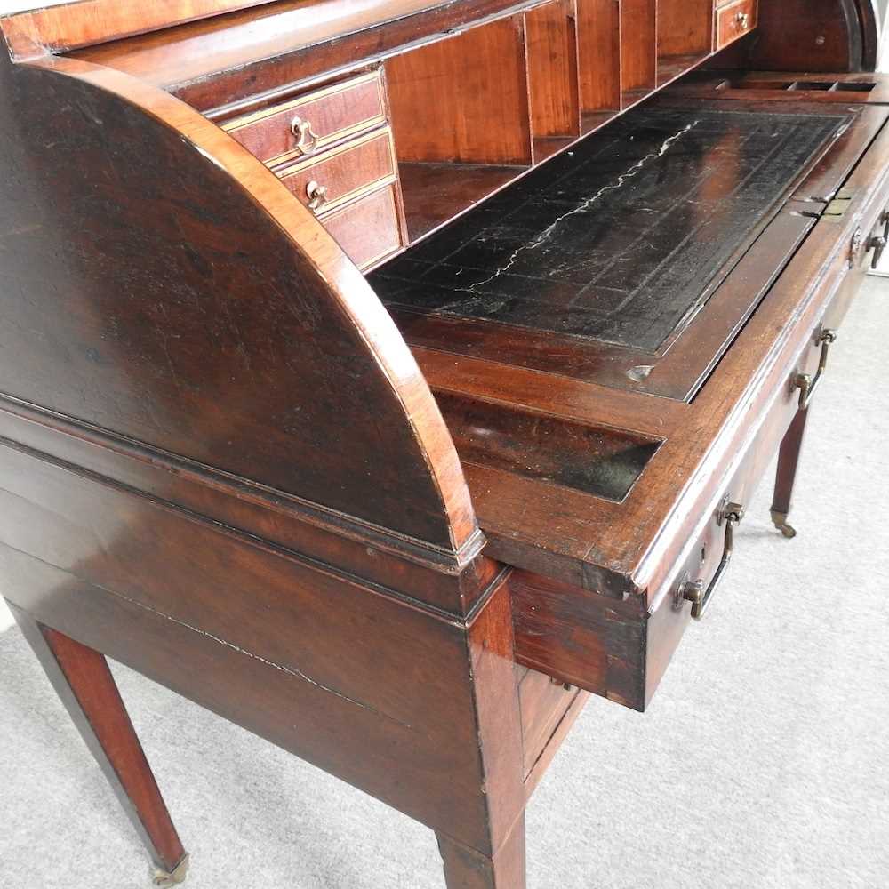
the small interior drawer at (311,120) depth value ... 1.35 metres.
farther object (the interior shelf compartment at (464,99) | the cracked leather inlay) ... The cracked leather inlay.
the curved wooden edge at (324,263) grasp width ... 0.03 metres.
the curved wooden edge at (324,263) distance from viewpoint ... 1.16 metres.
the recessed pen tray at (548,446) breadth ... 0.07 metres.
